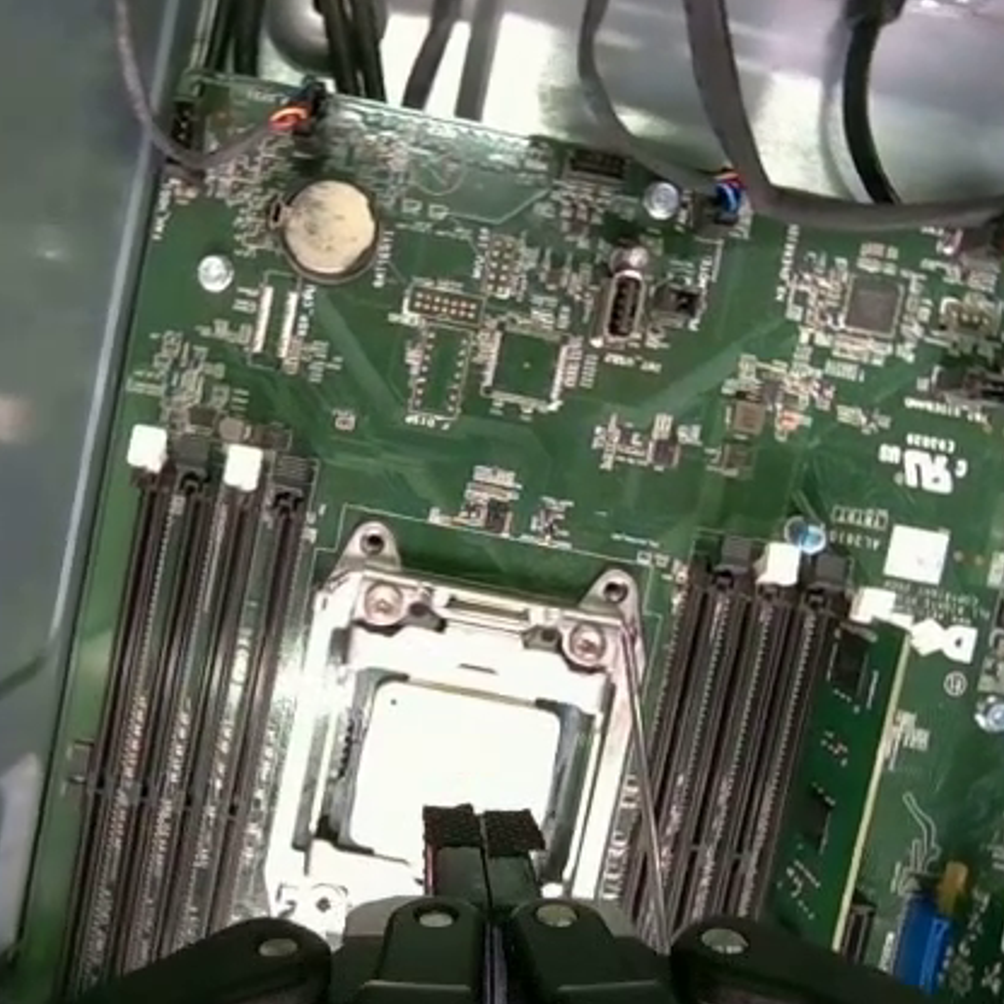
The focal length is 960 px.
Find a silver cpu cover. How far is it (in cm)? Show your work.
Position in the image: (447, 693)
Edge pixels: (294, 717), (622, 780)
Span in the image = √((622 − 294)² + (780 − 717)²) = 334 px
Real span ≈ 7.6 cm
Distance = focal length × real span / span in the image = 960 × 7.6 / 334 = 21.8 cm
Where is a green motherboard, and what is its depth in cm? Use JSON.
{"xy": [563, 380], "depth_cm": 21.5}
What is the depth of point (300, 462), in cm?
19.8
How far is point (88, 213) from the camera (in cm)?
18.3
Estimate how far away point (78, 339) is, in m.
0.19
